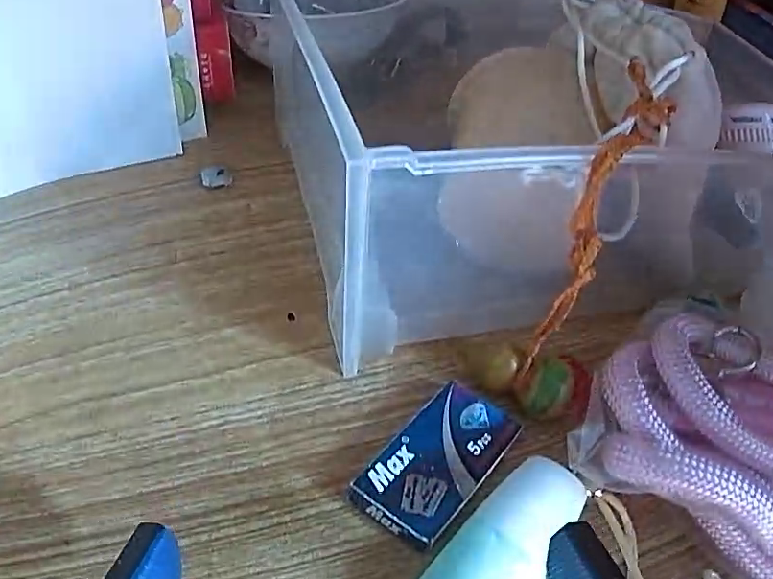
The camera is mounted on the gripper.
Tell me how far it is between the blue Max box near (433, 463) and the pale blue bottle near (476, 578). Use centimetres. 4 centimeters.
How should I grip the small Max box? Gently by its sides, without crushing it.
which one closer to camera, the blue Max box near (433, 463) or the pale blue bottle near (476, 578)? The pale blue bottle.
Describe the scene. A clear plastic bin holding a pale drawstring pouch and other items sits on a wood-grain surface. In front of it are a small printed box, a pale tube-like container, a knotted orange cord with beads and a coiled rope. White paper and a red item are at the upper left.
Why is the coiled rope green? It's pink, not green.
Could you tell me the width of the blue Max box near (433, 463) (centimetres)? 3 centimeters.
